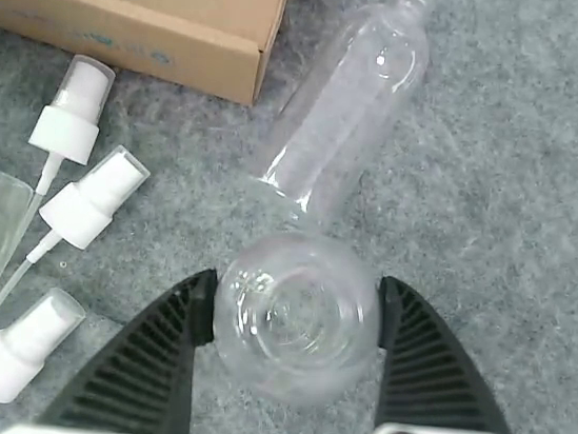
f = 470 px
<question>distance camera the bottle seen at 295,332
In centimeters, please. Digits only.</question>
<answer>12.5</answer>
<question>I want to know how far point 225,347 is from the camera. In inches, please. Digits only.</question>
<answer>5.0</answer>
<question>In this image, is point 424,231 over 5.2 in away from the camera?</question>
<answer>Yes.</answer>
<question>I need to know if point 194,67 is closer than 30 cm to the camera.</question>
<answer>Yes.</answer>
